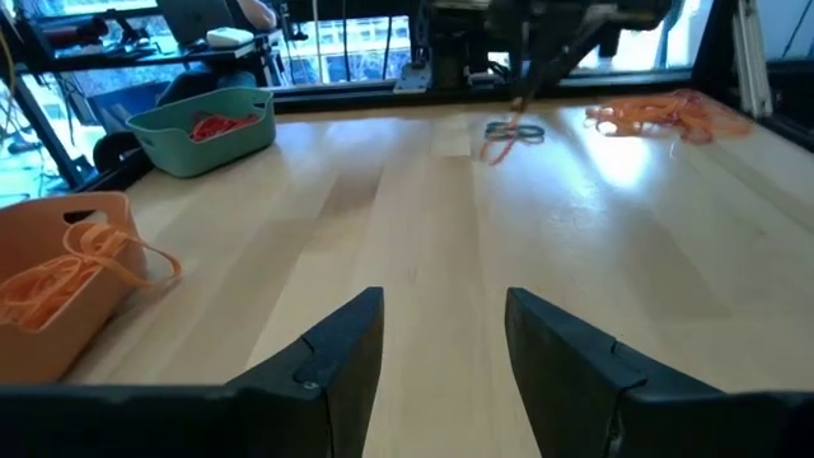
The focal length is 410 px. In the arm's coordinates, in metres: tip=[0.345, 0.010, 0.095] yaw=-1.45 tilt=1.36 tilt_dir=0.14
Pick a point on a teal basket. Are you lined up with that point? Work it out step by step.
Teal basket: at (185, 158)
Spot straight below the gripper: below the picture
Error right in the picture ≈ -0.255 m
Error up in the picture ≈ 0.324 m
Picture right, in the arm's axes = (cos(yaw), sin(yaw)) = (cos(-1.45), sin(-1.45)) = (0.121, -0.993)
Picture up, in the arm's axes = (-sin(yaw), cos(yaw)) = (0.993, 0.121)
Move = error right × picture right + error up × picture up = -0.255 × (0.121, -0.993) + 0.324 × (0.993, 0.121) = (0.291, 0.292) m
Target = tip + move = (0.345, 0.010) + (0.291, 0.292) = (0.636, 0.302) m
Length of the move = √(0.291² + 0.292²) = 0.412 m
Lined up (within 0.02 m)? 0.412 ≥ 0.02, so no
